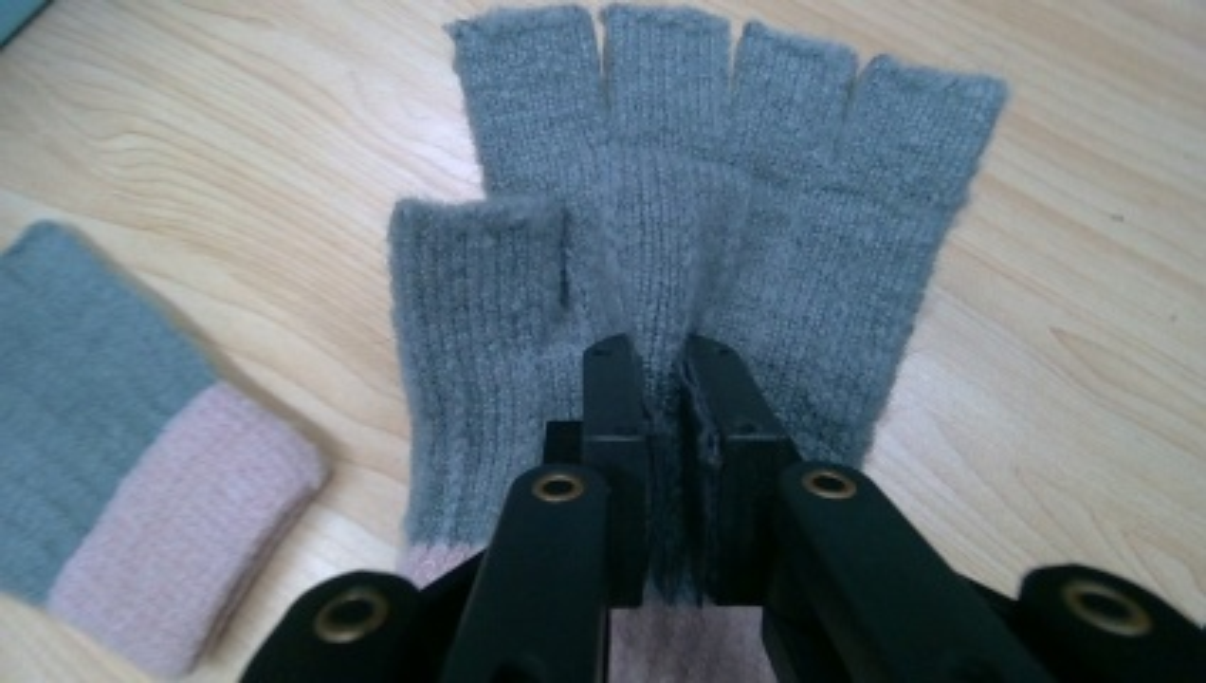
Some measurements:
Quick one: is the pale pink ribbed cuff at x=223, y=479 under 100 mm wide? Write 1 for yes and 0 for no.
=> 1
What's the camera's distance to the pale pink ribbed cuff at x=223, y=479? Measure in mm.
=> 196 mm
